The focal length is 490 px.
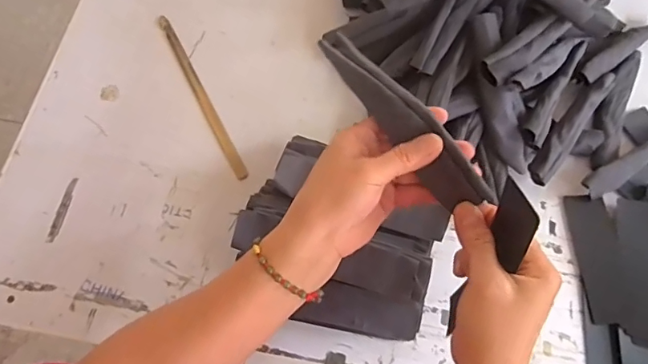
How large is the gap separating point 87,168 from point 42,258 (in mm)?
116

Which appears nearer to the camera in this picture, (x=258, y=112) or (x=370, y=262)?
(x=370, y=262)

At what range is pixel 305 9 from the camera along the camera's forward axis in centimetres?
70.5

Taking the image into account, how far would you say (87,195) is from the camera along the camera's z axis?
0.593 m

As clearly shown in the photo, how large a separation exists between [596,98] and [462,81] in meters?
0.180

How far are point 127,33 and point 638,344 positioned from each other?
28.94 inches

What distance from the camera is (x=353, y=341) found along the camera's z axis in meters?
0.542

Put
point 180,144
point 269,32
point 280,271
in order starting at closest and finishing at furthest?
point 280,271 < point 180,144 < point 269,32

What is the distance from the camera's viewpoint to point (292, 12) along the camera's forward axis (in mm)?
704

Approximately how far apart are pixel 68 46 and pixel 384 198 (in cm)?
52.1

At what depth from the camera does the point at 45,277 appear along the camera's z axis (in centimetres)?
55.6

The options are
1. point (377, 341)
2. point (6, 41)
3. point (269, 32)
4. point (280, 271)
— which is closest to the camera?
point (280, 271)

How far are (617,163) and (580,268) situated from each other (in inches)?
5.29

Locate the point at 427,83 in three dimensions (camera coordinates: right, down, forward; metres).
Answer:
(0.120, -0.115, 0.573)

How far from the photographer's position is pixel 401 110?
0.370m

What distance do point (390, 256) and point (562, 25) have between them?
0.336 meters

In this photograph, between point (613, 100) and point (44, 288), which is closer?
point (44, 288)

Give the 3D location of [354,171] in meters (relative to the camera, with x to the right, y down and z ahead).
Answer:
(0.022, -0.008, 0.350)

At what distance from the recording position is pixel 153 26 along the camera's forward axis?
2.238 ft

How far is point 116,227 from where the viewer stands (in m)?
0.579

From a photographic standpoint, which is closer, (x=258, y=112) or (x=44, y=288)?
(x=44, y=288)

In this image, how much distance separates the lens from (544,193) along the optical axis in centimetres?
60.5

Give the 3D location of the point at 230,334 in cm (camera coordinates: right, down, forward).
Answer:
(-6.7, 11.0, 35.3)
